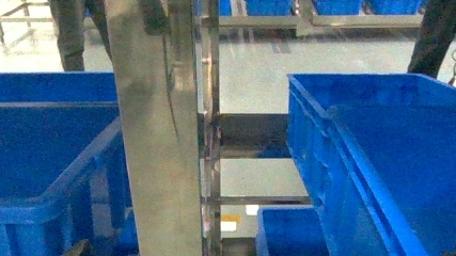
the steel post at 146,170 offset left or right (centimeters; use signs: + is right) ... -5.5
range to the steel post at 146,170 (centimeters) ... 22.3
